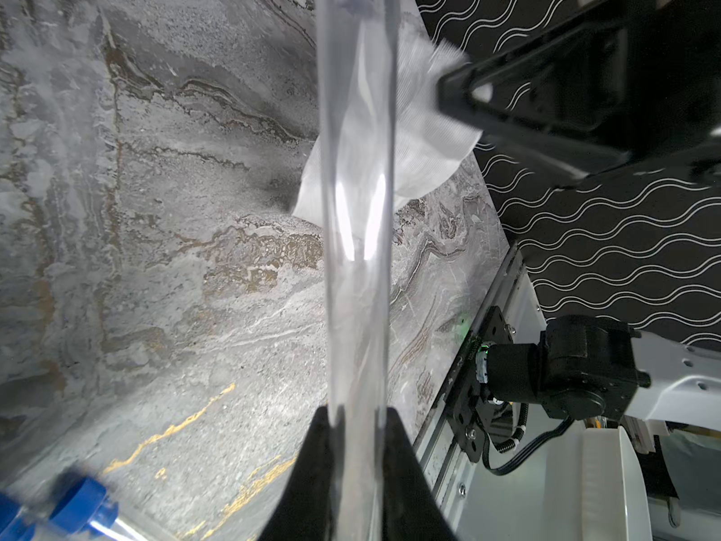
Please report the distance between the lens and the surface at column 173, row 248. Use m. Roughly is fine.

around 0.17 meters

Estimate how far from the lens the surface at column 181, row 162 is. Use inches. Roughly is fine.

around 7 inches

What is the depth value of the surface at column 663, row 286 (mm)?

around 495 millimeters

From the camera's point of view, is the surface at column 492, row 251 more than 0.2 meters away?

yes

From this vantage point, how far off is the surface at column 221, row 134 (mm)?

around 202 millimeters

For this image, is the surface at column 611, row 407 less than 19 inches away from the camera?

yes

